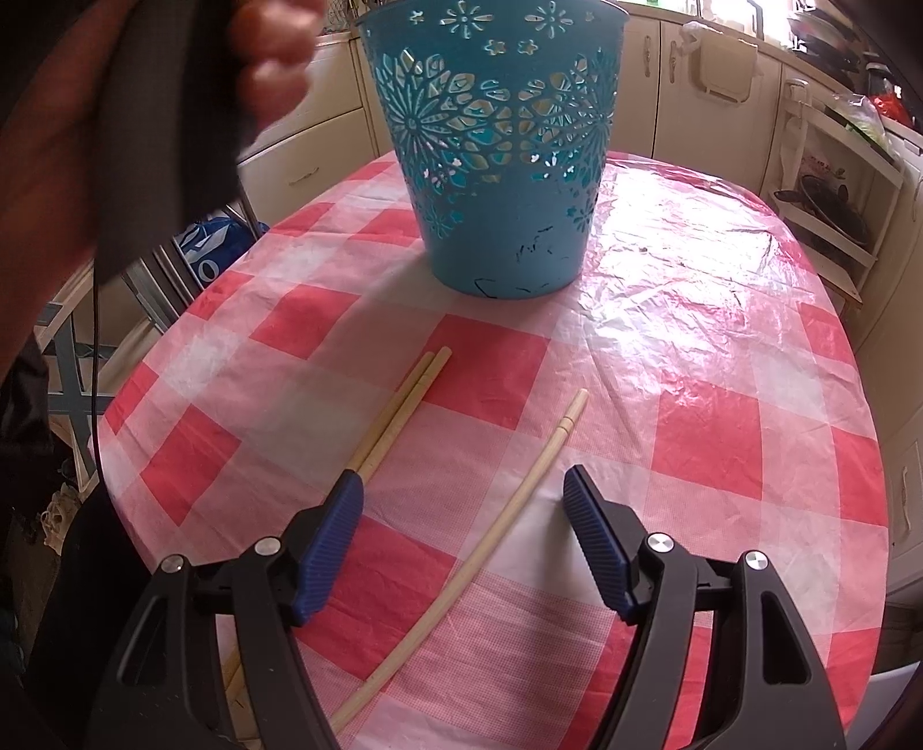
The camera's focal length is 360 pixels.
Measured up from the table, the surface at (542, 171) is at 73 millimetres.
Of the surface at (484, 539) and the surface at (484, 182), the surface at (484, 539) is lower.
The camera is 122 millimetres above the table.
